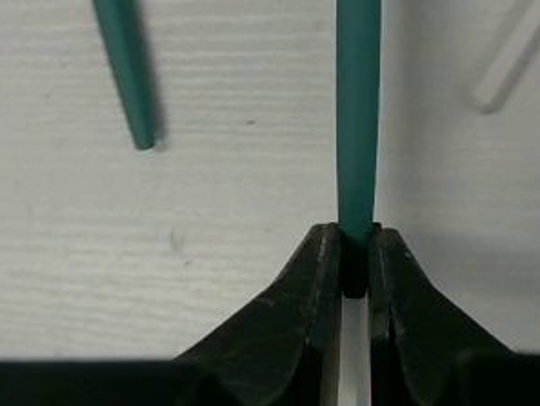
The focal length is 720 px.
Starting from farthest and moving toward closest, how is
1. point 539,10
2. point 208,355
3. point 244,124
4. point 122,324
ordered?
point 122,324 → point 244,124 → point 539,10 → point 208,355

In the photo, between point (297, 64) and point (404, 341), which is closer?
point (404, 341)

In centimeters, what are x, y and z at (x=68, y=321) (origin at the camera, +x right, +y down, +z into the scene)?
(-5.1, 3.0, 19.5)

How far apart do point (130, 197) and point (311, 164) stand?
0.046 meters

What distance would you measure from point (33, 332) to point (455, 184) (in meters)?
0.116

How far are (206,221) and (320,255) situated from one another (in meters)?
0.059

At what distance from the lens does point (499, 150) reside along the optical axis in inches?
6.28

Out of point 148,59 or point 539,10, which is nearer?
point 539,10

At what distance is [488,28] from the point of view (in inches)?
6.01

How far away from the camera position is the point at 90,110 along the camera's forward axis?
0.583ft

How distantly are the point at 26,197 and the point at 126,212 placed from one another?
0.086 ft

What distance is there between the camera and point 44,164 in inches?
7.25

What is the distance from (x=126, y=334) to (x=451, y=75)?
0.345ft

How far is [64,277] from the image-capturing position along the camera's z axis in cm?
19.1

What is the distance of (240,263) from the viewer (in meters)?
0.180

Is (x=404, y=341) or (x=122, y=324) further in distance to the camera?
(x=122, y=324)

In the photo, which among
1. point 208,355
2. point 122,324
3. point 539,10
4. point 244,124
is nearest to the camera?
point 208,355

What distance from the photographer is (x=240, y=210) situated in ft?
0.579

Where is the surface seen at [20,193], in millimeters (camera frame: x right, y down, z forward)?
(-62, -3, 188)

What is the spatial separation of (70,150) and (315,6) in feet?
0.230

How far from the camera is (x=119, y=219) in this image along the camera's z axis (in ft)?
0.603

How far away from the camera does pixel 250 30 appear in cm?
16.4

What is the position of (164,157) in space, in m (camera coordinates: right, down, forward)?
(-0.025, -0.011, 0.177)
